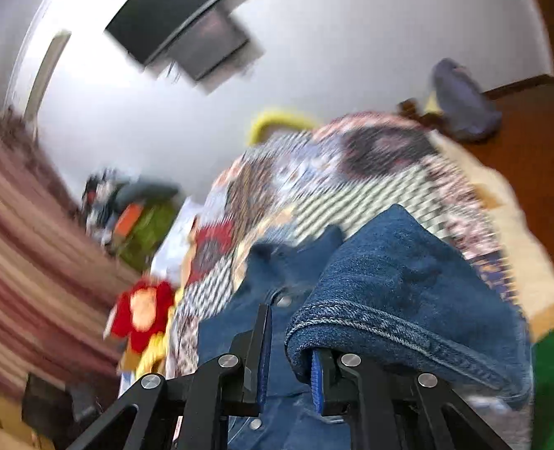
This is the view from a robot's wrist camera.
> the spot at (243, 262) or the spot at (276, 68) nearer to camera
spot at (243, 262)
> hey which is further back, the spot at (267, 83) or the spot at (143, 273)
spot at (143, 273)
> The spot at (206, 192): how much farther than the spot at (371, 86) (m)? Just the number.
0.64
> Tell me the distance from the camera to the spot at (83, 177). Measure in m. Just the number.
1.78
